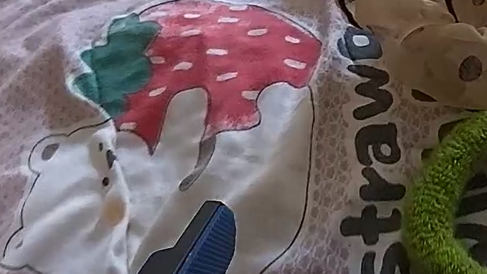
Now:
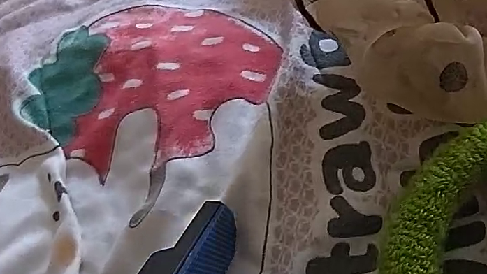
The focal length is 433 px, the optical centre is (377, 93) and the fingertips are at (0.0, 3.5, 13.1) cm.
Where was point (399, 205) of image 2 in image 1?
[421, 173]
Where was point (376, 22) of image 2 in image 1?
[406, 21]
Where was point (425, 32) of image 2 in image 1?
[447, 31]
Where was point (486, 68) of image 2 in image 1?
out of view
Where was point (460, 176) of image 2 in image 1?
[473, 149]
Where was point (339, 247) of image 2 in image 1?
[369, 210]
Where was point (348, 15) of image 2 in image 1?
[382, 14]
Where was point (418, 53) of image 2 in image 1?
[440, 49]
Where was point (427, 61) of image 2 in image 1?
[447, 58]
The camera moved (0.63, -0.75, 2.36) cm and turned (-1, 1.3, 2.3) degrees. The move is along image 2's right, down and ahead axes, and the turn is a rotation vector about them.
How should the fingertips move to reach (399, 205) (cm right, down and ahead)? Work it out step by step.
Same point in image 1: (421, 173)
Lens distortion: small
With the camera's turn undone = (421, 173) rotated by (1, -1.3, -2.3) degrees = (414, 163)
Shift in y = 163 − 205 = -42 px
Pixels from centre = 163 − 93 = 70 px
Depth = (focal length × move down − pixels from centre × move ahead) ÷ shift = (433 × (-0.75) − 70 × 2.36) ÷ (-42) = (-324.75 − 165.2) ÷ (-42) = -489.95 ÷ (-42) = 11.7 cm
Right of the camera = (x − centre x) × depth ÷ focal length = (399 − 377) × 11.7 ÷ 433 = 0.6 cm
Down from the camera = (y − centre y) × depth ÷ focal length = (205 − 93) × 11.7 ÷ 433 = 3.0 cm
From the fingertips = (right, down, depth) − fingertips = (0.6, 3.0, 11.7) − (0.0, 3.5, 13.1) = (0.6, -0.5, -1.4) cm
Between the fingers? yes
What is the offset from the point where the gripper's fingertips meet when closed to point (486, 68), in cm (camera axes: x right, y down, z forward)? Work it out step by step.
Same point in image 1: out of view, so can't triangulate
Depth by eye ≈ 12.8 cm
Right of the camera = (x − centre x) × depth ÷ focal length = (486 − 377) × 12.8 ÷ 433 = 3.2 cm
Down from the camera = (y − centre y) × depth ÷ focal length = (68 − 93) × 12.8 ÷ 433 = -0.7 cm
From the fingertips = (right, down, depth) − fingertips = (3.2, -0.7, 12.8) − (0.0, 3.5, 13.1) = (3.2, -4.2, -0.3) cm
Between the fingers? no
